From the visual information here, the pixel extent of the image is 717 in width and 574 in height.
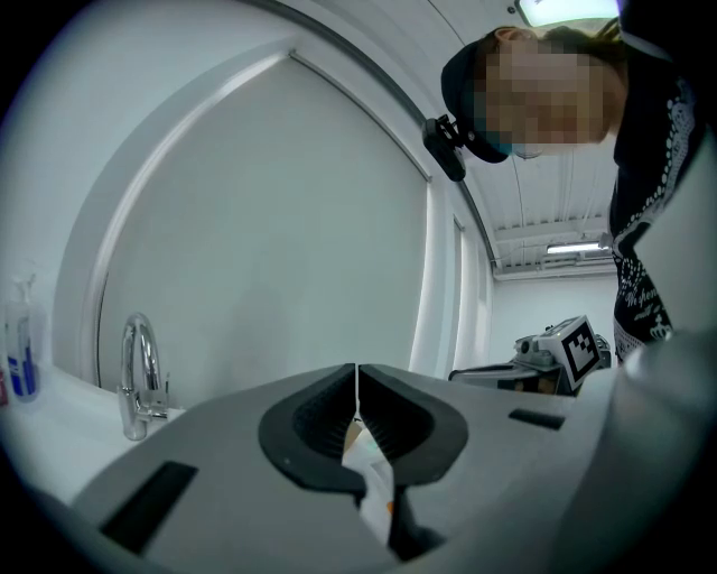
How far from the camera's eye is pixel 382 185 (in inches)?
39.30

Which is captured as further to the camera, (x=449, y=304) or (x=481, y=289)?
(x=481, y=289)

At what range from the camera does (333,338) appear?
718 millimetres

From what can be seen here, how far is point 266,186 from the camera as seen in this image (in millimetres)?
543

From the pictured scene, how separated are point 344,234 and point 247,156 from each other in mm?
533

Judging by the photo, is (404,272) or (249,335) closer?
(249,335)

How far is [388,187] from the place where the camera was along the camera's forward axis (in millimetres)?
1039

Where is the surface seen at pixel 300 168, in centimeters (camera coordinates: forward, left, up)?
(63.5, 24.9, 51.1)

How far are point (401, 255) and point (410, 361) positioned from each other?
765mm

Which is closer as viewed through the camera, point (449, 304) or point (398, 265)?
point (398, 265)

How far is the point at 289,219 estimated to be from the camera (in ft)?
2.00

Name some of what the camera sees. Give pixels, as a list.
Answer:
- faucet (137, 377)

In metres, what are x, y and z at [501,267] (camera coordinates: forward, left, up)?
(3.127, -3.227, 0.402)

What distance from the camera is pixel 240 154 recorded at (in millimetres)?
467

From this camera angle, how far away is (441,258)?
4.065ft

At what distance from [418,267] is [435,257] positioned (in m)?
0.19

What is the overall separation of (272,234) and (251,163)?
0.31 meters

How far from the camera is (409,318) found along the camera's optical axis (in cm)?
112.5
